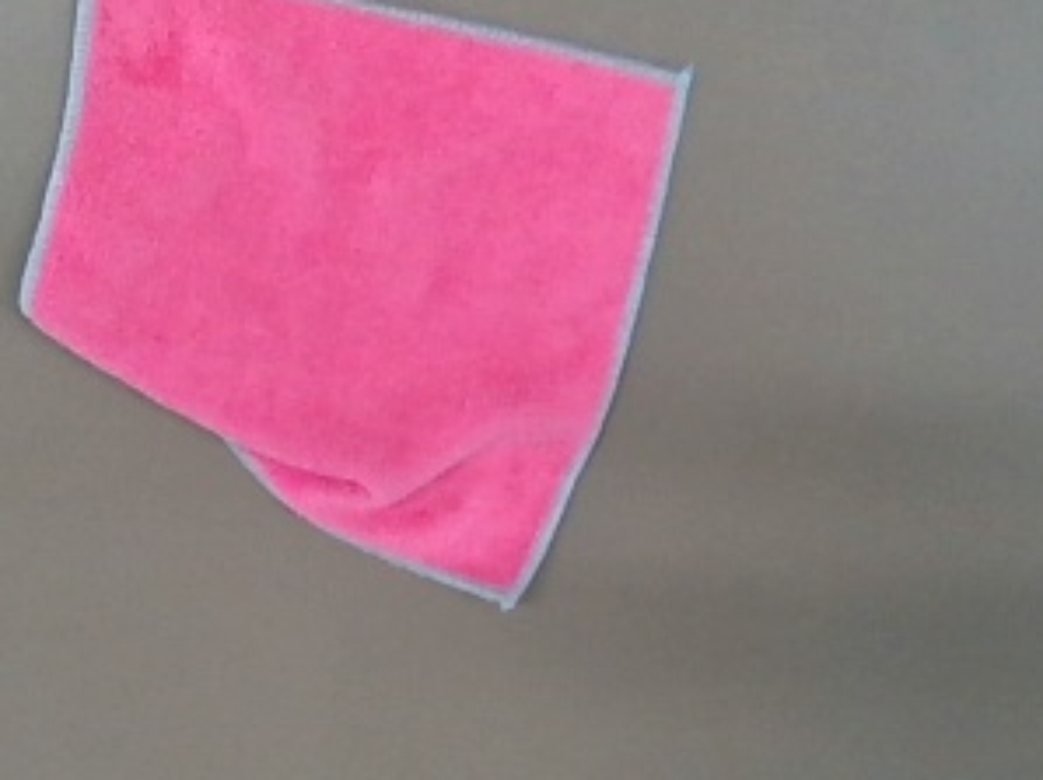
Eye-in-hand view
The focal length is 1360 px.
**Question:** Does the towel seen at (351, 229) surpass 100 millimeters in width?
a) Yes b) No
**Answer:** a) Yes

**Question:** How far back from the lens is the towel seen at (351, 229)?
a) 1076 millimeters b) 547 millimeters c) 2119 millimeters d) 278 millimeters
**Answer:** b) 547 millimeters

